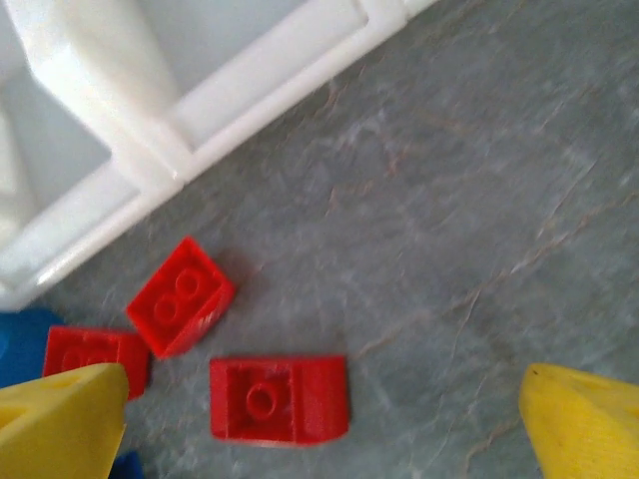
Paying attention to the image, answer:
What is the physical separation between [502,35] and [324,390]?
6.68 inches

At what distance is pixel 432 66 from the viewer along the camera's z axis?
0.178 metres

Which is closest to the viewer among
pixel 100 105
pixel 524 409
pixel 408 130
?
pixel 524 409

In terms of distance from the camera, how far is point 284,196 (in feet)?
0.631

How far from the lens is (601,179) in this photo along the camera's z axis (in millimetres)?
150

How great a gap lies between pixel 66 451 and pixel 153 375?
140mm

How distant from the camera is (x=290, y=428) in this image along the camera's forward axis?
15.6 centimetres

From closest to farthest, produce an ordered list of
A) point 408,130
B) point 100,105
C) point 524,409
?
point 524,409 < point 100,105 < point 408,130

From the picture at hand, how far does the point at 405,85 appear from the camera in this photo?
181 mm

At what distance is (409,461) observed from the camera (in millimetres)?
157

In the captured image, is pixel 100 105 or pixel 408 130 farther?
pixel 408 130

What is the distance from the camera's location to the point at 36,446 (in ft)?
0.213

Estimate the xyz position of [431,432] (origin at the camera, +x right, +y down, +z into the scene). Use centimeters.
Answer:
(4.4, 7.9, 15.6)

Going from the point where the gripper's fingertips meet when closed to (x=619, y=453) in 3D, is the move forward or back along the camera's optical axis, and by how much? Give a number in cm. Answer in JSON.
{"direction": "back", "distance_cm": 2.9}

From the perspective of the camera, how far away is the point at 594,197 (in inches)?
5.90

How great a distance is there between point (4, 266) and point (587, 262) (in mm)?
258

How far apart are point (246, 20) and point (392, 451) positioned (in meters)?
0.225

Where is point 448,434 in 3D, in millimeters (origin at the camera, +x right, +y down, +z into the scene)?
(50, 79, 154)

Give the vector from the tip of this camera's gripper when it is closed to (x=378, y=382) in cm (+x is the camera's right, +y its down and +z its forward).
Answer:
(2.3, 2.7, 7.2)

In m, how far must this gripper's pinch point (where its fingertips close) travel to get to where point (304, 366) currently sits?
0.065

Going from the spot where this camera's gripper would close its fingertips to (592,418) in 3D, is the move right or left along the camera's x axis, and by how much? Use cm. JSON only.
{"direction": "right", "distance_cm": 4.8}

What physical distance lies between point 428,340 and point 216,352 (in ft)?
0.336

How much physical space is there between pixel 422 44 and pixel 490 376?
5.86 inches

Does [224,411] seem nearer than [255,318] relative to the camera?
Yes

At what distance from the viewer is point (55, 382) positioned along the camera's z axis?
3.10 inches

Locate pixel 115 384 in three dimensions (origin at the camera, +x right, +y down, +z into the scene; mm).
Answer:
(-47, 34, 88)

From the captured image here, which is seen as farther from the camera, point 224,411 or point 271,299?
point 271,299
